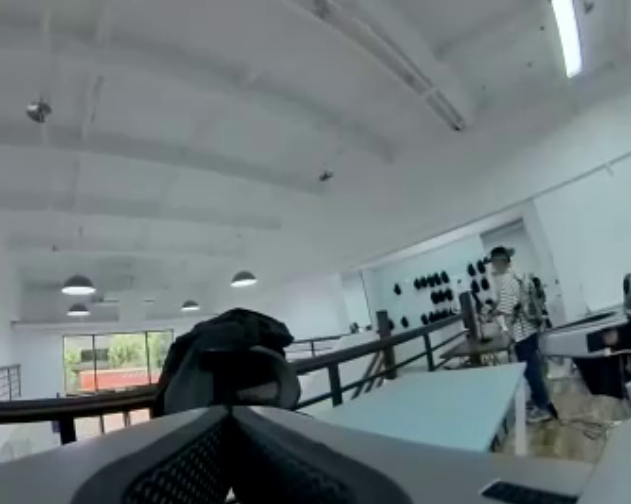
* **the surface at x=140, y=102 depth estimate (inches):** 95.6
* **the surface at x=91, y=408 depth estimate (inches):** 26.9
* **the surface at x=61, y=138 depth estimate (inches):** 89.8
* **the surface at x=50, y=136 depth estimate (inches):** 85.8
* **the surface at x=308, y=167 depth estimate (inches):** 181.5
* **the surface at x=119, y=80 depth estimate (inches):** 81.1
